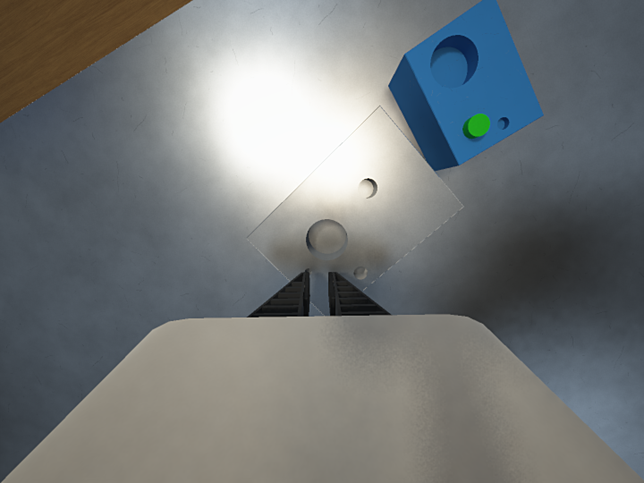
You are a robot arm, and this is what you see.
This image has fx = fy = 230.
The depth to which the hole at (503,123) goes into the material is 0.004 m.
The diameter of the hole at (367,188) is 0.014 m.
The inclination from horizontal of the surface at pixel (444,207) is 0 degrees.
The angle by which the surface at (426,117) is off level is 90 degrees.
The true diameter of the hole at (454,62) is 0.032 m.
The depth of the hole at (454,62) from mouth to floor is 0.013 m.
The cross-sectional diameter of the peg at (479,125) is 0.015 m.
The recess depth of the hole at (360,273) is 0.011 m.
